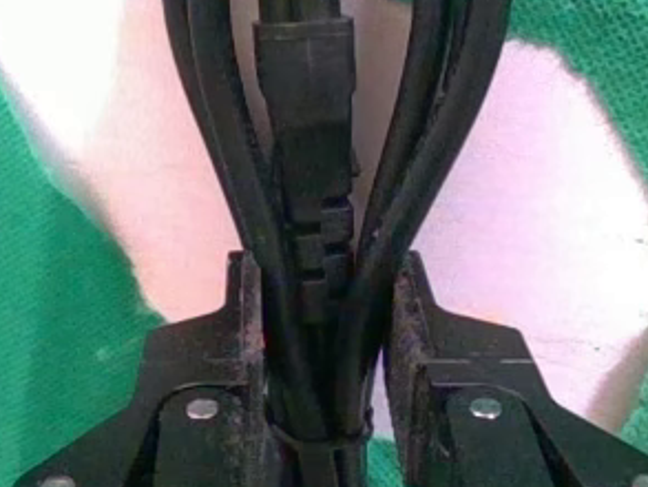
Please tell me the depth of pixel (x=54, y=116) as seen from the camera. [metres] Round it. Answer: Depth: 0.18 metres.
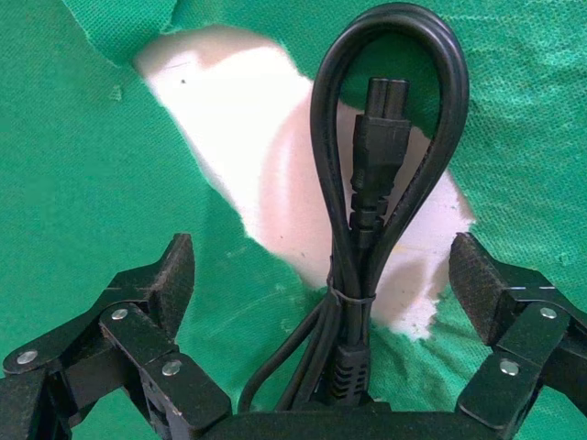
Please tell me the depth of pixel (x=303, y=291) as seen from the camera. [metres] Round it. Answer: Depth: 0.20 metres.
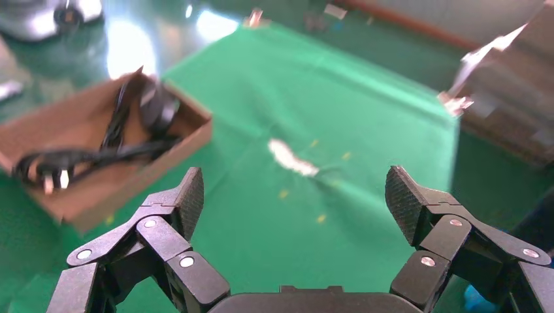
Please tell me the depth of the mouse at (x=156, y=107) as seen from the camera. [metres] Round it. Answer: Depth: 0.45 metres.
